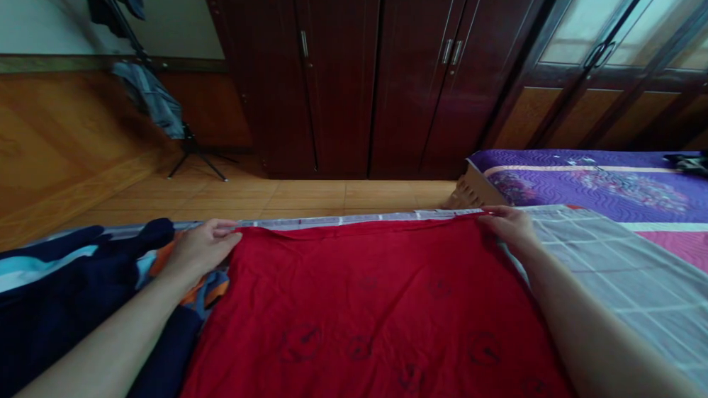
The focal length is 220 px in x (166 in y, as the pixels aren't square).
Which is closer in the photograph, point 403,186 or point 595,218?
point 595,218

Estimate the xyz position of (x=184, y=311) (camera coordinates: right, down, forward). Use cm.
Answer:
(-17.4, 15.2, 27.3)

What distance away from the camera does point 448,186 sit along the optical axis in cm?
161.9

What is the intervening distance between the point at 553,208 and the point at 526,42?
1180mm

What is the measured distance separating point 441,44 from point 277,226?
1.273 meters

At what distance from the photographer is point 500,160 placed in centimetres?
95.8

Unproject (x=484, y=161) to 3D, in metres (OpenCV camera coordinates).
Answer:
(0.630, -0.241, 0.986)

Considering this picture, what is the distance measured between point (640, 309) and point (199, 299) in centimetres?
54.1

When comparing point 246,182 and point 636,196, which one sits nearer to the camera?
point 636,196

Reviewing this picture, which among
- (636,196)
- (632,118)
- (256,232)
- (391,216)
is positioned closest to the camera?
(256,232)

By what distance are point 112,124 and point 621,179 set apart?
2.771m

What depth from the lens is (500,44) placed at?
0.883 m

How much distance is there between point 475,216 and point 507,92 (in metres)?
1.268

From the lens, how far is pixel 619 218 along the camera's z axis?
2.167 ft

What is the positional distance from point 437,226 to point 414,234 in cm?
4.8

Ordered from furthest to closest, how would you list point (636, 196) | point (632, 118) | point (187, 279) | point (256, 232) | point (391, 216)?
point (632, 118), point (636, 196), point (391, 216), point (256, 232), point (187, 279)

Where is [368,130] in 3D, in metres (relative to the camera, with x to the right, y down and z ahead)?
(0.094, -0.576, 1.326)

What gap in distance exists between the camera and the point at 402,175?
162.6 centimetres

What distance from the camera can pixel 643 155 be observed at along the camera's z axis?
37.74 inches

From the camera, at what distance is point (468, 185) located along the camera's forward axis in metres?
1.106

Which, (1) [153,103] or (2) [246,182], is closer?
(1) [153,103]

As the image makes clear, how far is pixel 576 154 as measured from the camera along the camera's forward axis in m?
0.966

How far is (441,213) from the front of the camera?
0.424 m
